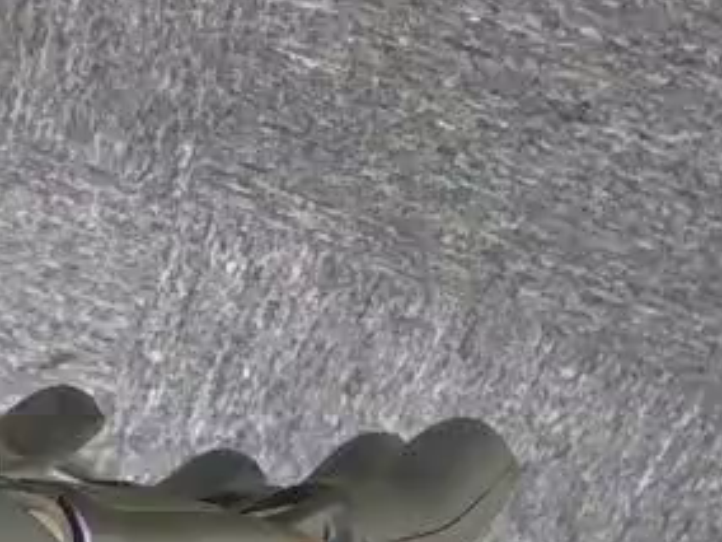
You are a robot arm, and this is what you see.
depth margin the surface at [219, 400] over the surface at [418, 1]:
17.4 cm.
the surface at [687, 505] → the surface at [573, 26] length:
39.9 cm.
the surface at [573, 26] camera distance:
71.3 cm.
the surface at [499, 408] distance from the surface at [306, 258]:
19.1 cm.
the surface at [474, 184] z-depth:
77.3 cm.
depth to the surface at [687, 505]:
89.9 cm.
